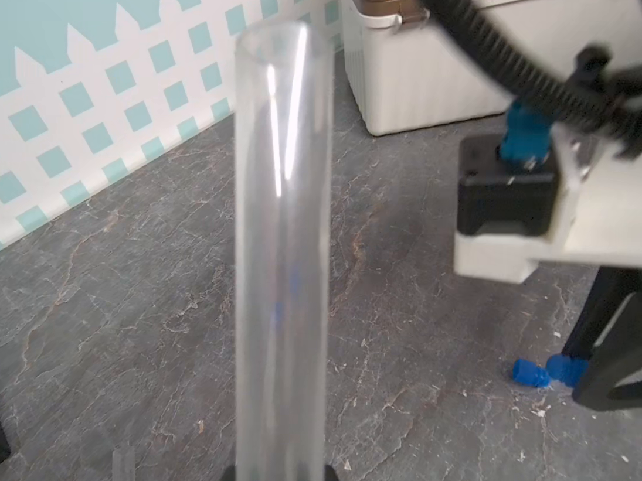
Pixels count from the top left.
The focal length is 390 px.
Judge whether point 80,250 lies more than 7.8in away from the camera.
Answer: Yes.
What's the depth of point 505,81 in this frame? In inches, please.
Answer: The depth of point 505,81 is 4.3in.
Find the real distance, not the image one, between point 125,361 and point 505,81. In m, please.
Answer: Taking depth into account, point 125,361 and point 505,81 are 0.334m apart.
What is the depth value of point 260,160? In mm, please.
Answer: Point 260,160 has a depth from the camera of 62mm.
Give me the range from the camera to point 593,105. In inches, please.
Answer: From the lens, point 593,105 is about 5.1in away.
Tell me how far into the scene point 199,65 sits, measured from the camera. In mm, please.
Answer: Point 199,65 is at a depth of 554mm.
